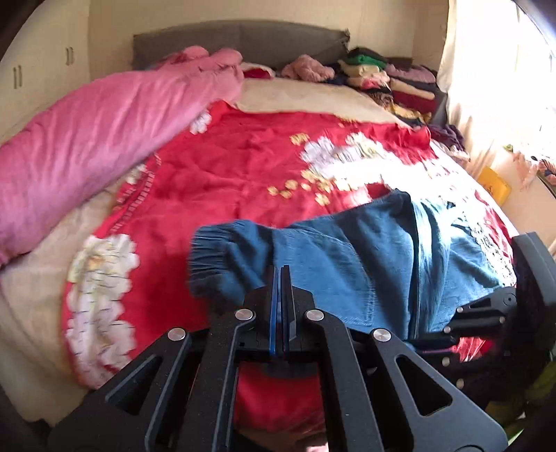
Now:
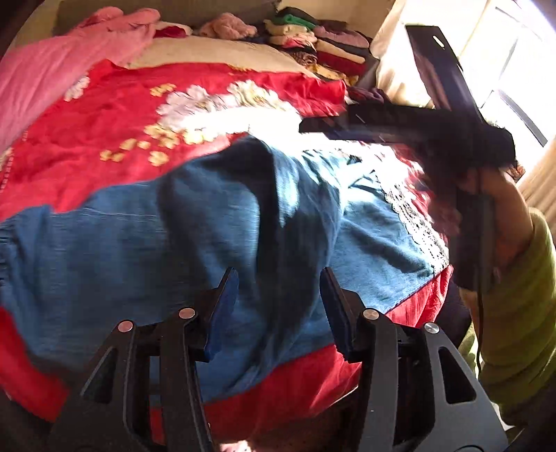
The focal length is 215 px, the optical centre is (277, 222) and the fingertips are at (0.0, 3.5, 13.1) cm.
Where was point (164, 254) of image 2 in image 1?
[360, 269]
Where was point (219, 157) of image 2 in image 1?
[385, 204]
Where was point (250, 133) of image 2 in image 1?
[385, 184]
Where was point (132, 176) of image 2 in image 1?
[307, 212]
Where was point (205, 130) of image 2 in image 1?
[349, 180]
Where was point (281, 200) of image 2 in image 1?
[420, 237]
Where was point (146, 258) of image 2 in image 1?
[349, 270]
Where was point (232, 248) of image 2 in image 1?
[401, 270]
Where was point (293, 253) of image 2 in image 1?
[431, 274]
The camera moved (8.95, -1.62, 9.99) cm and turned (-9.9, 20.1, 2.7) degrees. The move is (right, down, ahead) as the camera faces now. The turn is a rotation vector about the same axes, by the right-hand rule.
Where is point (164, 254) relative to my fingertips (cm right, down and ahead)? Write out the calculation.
Same point in image 1: (360, 269)
Lens distortion: too large to triangulate
Estimated depth: about 13.8 cm
Right of the camera: about -8.1 cm
Down from the camera: about 2.3 cm
From the fingertips = (right, down, depth) - fingertips = (-8.1, 2.3, 13.8) - (0.0, 3.5, 13.1) = (-8.1, -1.2, 0.7) cm
Between the fingers? no
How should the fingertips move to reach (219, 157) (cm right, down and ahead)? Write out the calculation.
Same point in image 1: (385, 204)
Lens distortion: too large to triangulate
Estimated depth: about 19.1 cm
Right of the camera: about -5.4 cm
Down from the camera: about -6.1 cm
From the fingertips = (right, down, depth) - fingertips = (-5.4, -6.1, 19.1) - (0.0, 3.5, 13.1) = (-5.4, -9.6, 6.0) cm
Between the fingers? no
